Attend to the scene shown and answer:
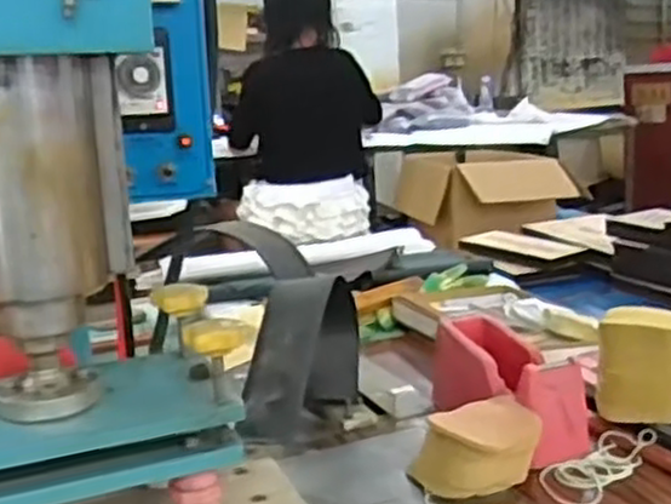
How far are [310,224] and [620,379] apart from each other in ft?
6.099

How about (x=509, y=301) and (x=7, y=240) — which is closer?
(x=7, y=240)

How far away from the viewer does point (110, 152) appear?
0.555 m

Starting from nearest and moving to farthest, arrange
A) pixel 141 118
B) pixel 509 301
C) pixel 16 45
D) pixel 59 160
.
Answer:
1. pixel 16 45
2. pixel 59 160
3. pixel 141 118
4. pixel 509 301

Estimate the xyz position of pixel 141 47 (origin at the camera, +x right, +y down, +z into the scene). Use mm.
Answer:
(-102, -108, 484)

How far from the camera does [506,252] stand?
1459 millimetres

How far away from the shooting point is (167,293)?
2.079 ft

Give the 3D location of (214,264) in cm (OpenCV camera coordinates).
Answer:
(-13.3, 1.4, 101.0)

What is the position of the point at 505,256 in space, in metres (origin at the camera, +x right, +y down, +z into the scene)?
(0.281, 0.007, 1.454)

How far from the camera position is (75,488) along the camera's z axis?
1.807ft

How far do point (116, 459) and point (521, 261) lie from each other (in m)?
0.988

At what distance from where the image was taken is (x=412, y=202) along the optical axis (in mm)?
2965

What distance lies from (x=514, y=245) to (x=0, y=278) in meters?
1.061

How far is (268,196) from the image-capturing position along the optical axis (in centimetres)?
265.9

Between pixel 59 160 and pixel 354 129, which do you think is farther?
pixel 354 129

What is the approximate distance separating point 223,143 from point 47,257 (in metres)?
2.250

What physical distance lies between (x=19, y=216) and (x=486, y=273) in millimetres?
899

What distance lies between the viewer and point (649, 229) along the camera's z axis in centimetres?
124.4

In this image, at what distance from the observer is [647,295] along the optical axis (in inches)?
50.99

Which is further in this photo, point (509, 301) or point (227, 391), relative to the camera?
point (509, 301)

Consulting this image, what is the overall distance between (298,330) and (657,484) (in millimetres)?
340

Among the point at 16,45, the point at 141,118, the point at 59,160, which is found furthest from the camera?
the point at 141,118

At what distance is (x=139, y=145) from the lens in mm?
771
